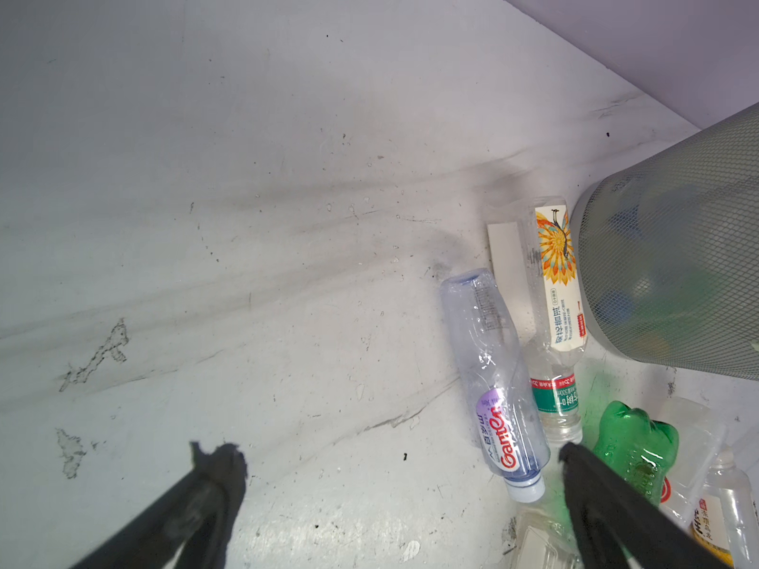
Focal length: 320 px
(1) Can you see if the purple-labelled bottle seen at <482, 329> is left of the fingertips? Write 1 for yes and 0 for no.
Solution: 0
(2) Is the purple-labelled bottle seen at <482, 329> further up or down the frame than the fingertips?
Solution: up
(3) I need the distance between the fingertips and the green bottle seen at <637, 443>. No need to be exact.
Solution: 30 cm
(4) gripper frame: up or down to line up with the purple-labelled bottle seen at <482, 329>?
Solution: down
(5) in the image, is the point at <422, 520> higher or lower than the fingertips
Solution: lower
